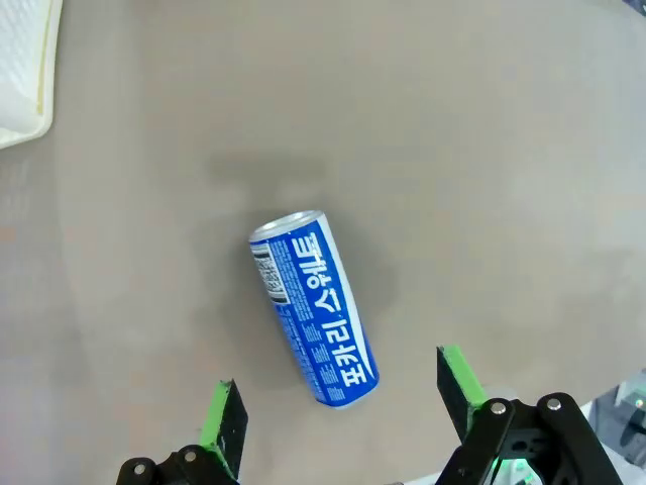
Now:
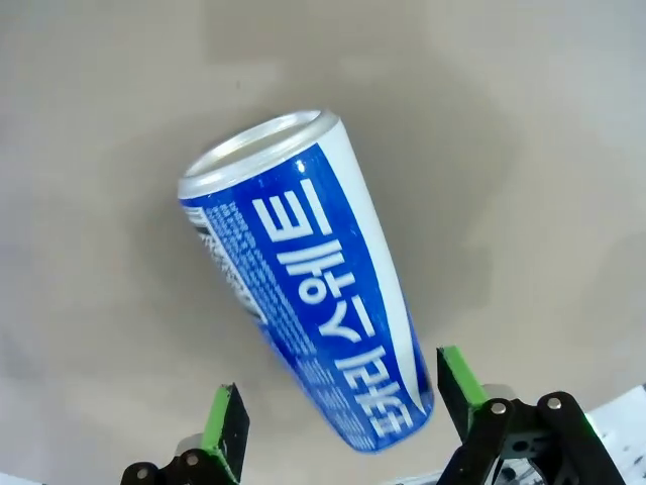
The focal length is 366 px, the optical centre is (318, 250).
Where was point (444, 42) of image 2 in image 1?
[343, 182]
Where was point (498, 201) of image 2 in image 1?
[382, 261]
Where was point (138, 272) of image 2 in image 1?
[188, 302]
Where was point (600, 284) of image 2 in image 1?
[475, 313]
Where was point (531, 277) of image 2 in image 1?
[415, 307]
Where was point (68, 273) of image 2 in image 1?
[143, 302]
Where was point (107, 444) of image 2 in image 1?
[134, 448]
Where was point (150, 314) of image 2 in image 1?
[191, 330]
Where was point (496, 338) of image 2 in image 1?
[402, 352]
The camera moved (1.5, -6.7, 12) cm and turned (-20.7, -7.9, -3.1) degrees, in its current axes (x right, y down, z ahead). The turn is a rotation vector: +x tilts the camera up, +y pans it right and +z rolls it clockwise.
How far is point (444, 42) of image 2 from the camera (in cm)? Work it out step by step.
Same point in image 1: (343, 182)
Lens distortion: too large to triangulate
Estimated depth ≈ 11.0 cm
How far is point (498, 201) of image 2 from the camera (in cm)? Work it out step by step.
Same point in image 1: (382, 261)
Lens distortion: too large to triangulate
Estimated depth ≈ 14.2 cm
